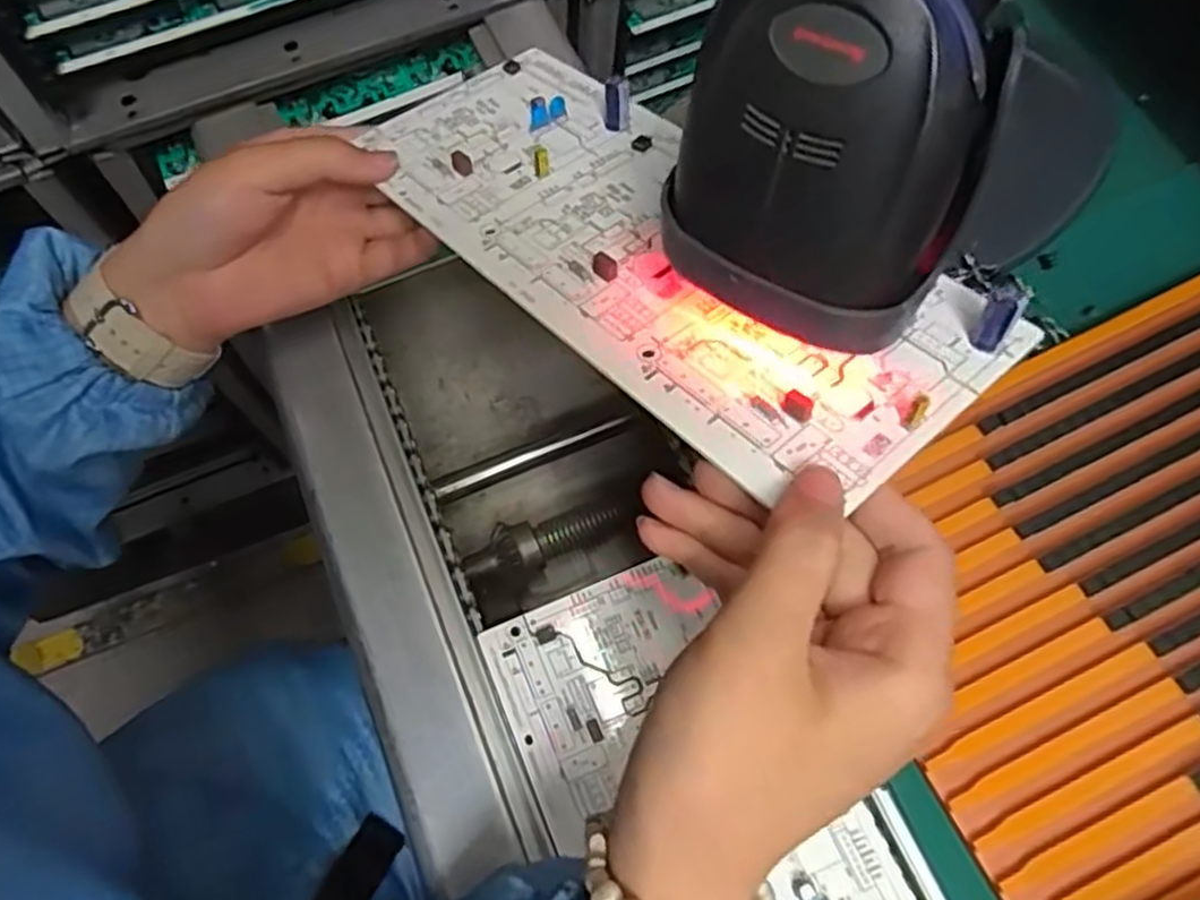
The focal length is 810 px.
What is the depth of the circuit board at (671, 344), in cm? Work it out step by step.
Edges: (362, 132), (945, 424)
True span ≈ 24.2 cm
Span in the image = √((945 − 362)² + (424 − 132)²) = 652 px
Distance from the camera = focal length × true span ÷ span in the image = 810 × 24.2 ÷ 652 = 30.1 cm
